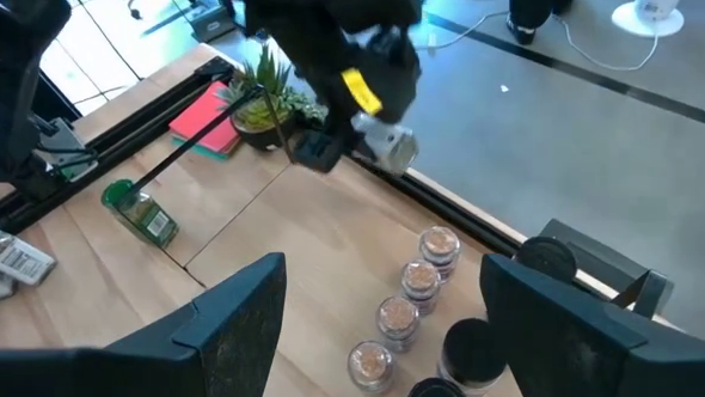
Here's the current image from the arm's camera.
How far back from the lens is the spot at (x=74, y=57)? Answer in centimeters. about 247.6 centimeters
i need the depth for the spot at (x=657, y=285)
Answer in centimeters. about 26.0 centimeters
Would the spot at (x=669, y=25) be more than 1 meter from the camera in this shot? yes
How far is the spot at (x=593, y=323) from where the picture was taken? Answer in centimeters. about 6.5 centimeters
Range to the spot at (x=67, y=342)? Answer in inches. about 19.0 inches
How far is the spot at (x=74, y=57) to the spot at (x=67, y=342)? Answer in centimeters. about 269.1 centimeters
